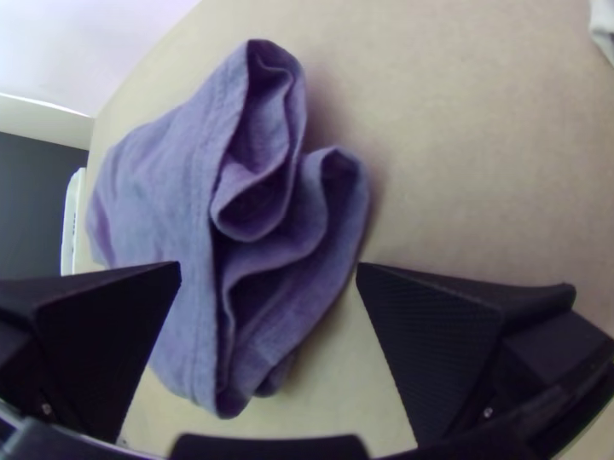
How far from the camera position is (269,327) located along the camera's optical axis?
0.411 ft

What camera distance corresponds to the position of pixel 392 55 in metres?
0.120

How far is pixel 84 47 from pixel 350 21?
0.658m

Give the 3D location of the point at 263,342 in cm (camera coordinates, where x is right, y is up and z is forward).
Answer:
(-1.8, -5.2, 12.6)

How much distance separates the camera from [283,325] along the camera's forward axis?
0.415 ft

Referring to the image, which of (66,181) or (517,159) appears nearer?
(517,159)

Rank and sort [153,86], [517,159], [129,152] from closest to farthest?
1. [517,159]
2. [129,152]
3. [153,86]

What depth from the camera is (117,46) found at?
0.448 meters

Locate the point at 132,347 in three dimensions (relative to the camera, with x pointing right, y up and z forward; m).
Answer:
(-0.048, -0.035, 0.068)

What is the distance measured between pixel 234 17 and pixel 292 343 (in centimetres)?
25.9

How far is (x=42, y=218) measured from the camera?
103.2cm

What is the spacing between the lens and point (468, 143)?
0.100 metres

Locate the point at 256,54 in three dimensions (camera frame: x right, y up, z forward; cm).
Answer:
(-2.1, 7.8, 11.2)

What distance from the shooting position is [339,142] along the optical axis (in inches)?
5.42

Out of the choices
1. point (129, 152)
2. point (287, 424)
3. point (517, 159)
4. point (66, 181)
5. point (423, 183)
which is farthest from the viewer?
point (66, 181)

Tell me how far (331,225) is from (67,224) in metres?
1.060

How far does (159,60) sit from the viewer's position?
0.303 meters

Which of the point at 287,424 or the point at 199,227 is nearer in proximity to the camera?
the point at 199,227

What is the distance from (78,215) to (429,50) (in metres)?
0.731

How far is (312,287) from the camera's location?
130mm

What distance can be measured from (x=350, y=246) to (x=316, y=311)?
3.3 centimetres

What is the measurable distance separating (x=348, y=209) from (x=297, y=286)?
4.0 cm

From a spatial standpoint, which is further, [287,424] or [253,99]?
[287,424]
